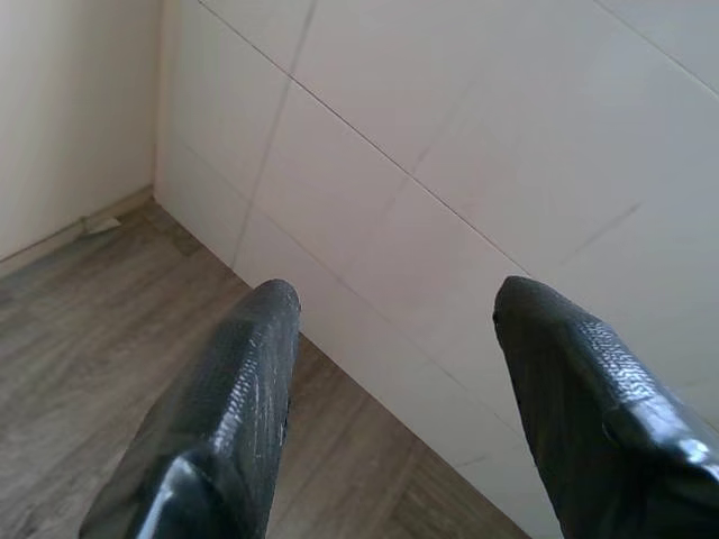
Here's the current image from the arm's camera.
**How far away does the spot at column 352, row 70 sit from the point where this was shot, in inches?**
20.4 in

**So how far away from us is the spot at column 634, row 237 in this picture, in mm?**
441 mm

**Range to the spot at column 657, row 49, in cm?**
35.3 cm

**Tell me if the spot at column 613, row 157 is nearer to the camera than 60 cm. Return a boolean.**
true

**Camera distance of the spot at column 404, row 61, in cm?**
47.5 cm

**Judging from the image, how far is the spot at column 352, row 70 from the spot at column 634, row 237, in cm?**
34.6 cm

